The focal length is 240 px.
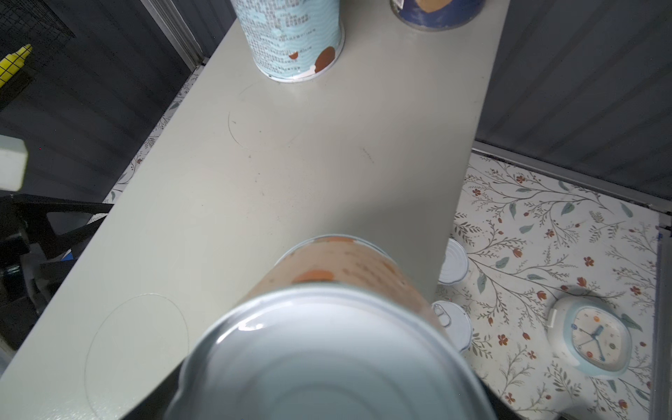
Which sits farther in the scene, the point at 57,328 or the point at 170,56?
the point at 170,56

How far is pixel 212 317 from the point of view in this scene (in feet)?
0.436

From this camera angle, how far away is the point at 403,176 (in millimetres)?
145

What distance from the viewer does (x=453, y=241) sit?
408 millimetres

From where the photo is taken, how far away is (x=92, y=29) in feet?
1.650

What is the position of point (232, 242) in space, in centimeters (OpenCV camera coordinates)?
(-5.6, 2.2, 14.5)

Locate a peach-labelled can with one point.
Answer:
(327, 270)

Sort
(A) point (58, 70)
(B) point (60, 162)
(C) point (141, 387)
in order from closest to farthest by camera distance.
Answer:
1. (C) point (141, 387)
2. (A) point (58, 70)
3. (B) point (60, 162)

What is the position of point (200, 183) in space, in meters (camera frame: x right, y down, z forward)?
(-0.084, -0.013, 0.161)

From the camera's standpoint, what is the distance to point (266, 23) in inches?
5.53

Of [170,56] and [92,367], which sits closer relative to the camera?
[92,367]

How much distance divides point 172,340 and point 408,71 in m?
0.220

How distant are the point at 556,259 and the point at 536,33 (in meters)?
0.363

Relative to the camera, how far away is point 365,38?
183mm

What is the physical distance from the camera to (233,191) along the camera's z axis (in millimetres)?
156

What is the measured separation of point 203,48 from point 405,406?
892mm

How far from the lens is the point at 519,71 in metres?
0.385

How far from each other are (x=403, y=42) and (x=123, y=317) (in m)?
0.255
